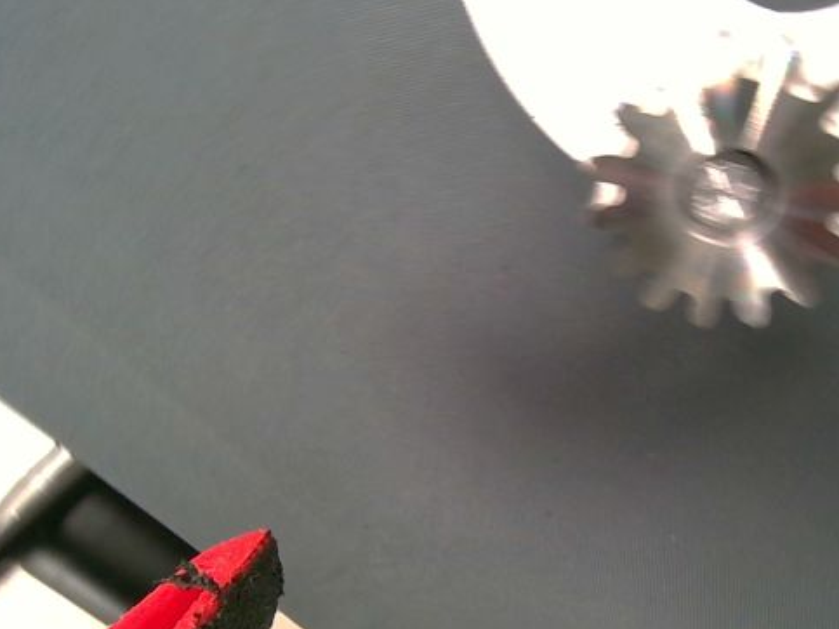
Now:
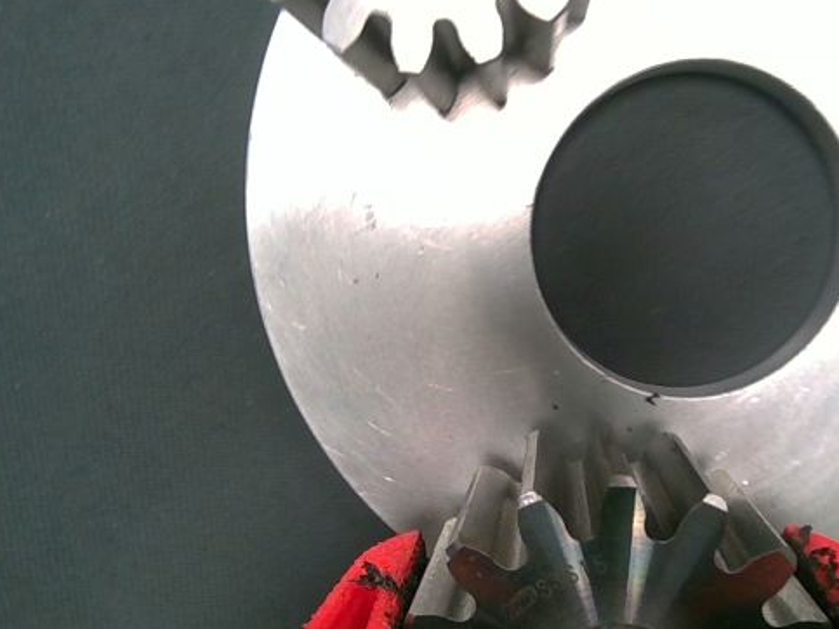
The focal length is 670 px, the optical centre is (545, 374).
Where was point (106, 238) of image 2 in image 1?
out of view
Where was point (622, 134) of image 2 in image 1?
out of view
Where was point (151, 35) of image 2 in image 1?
out of view
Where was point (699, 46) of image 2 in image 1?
out of view
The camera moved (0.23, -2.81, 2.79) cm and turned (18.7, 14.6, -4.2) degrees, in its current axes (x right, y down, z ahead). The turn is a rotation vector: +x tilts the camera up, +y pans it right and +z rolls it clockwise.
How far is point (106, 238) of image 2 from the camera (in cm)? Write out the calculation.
Same point in image 1: out of view, so can't triangulate
Depth by eye ≈ 11.0 cm
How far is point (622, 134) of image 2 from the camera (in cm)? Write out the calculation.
Same point in image 1: out of view, so can't triangulate
Depth by eye ≈ 10.5 cm
